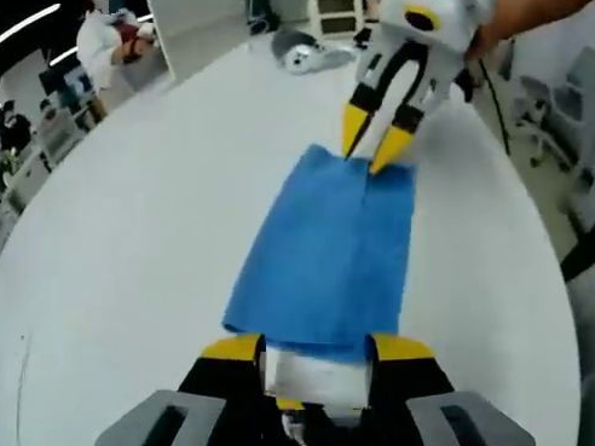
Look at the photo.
farther target (pixel 491,325, pixel 404,119) ... pixel 404,119
which nearer pixel 340,381 or pixel 509,123 ... pixel 340,381
pixel 174,51 depth estimate ... 635 mm
closer: pixel 480,175 or pixel 177,189 ... pixel 480,175
distance pixel 404,119 to pixel 509,123 ... 2322 mm
true distance pixel 480,175 to pixel 340,381 ... 226 mm
